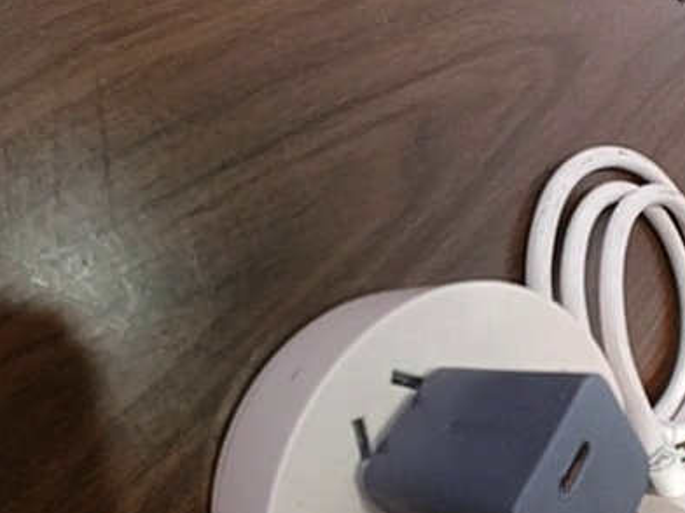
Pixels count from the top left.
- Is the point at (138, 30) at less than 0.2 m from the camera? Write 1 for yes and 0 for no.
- 1
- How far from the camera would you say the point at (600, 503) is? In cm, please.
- Estimated at 7.3 cm.
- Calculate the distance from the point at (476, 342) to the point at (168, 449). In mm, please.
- Approximately 64 mm.
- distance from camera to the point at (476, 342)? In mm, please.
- 111 mm or so.
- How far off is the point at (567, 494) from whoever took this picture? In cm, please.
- About 7.0 cm.
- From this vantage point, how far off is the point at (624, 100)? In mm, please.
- Close to 202 mm.
